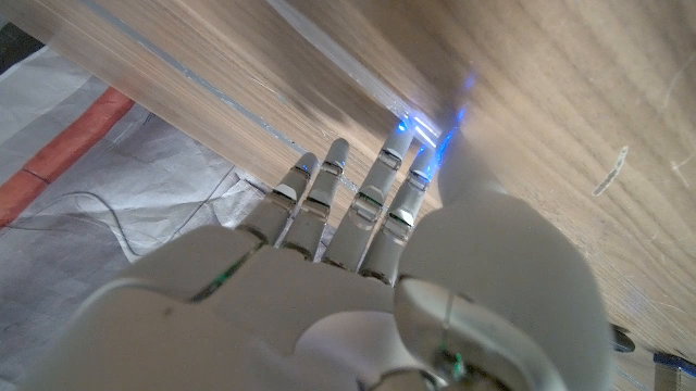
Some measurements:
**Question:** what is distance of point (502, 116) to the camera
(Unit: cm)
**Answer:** 12.1

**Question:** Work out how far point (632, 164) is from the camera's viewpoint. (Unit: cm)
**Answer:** 11.1

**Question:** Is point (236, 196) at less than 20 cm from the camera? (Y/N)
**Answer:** N

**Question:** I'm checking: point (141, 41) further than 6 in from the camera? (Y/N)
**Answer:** Y

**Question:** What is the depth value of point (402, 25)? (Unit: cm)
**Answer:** 10.6

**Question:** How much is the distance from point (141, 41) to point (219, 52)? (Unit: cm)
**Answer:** 11.0

